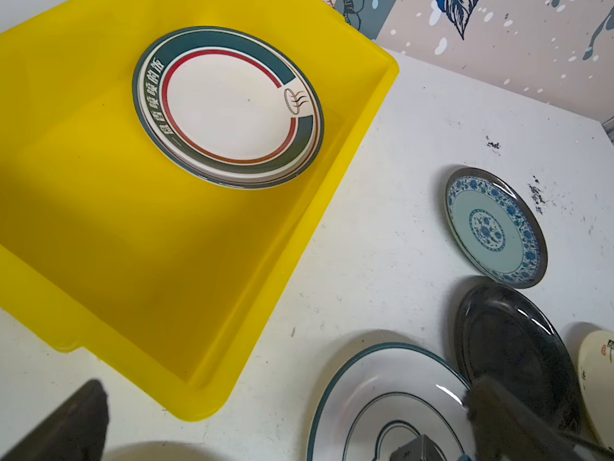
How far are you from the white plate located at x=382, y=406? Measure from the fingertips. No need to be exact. 26 cm
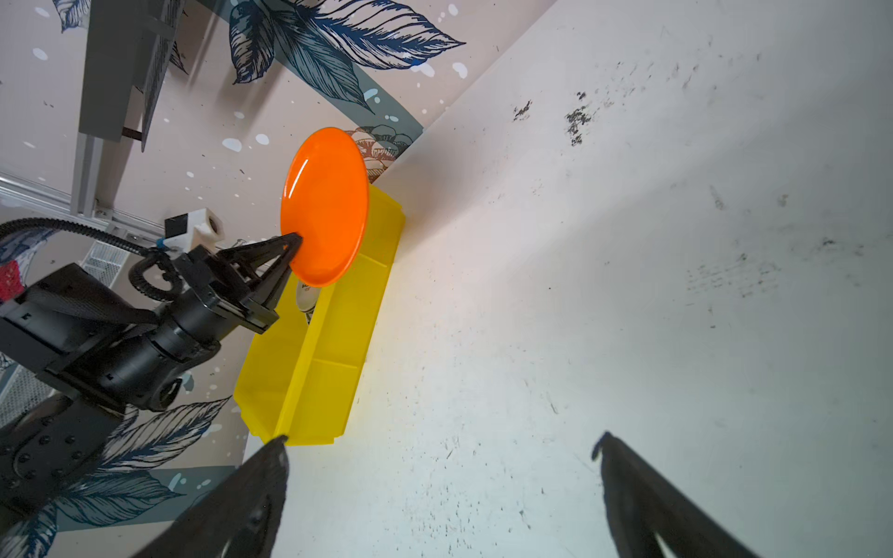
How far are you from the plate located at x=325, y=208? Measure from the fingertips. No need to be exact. 30 cm
